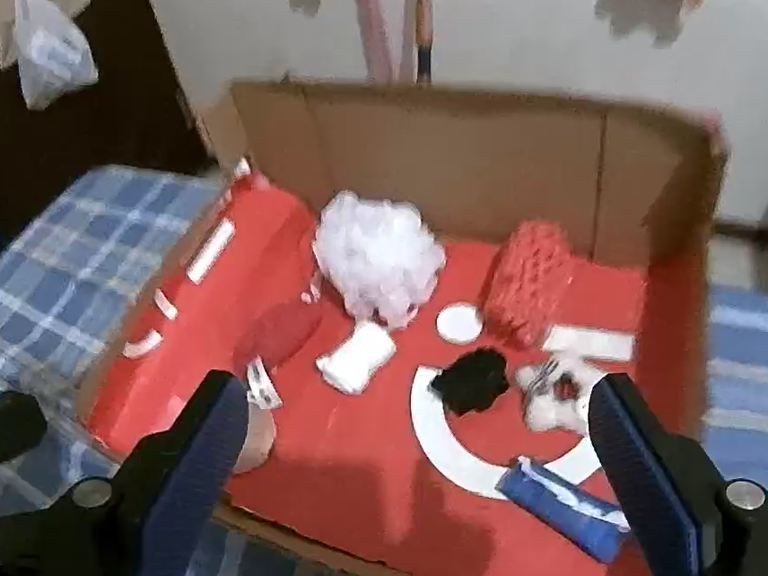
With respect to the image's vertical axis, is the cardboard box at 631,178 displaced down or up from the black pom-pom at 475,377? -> Up
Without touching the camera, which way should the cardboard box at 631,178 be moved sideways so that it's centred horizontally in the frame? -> Left
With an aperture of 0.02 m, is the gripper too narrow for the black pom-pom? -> Yes
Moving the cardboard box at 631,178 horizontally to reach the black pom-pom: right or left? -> Left
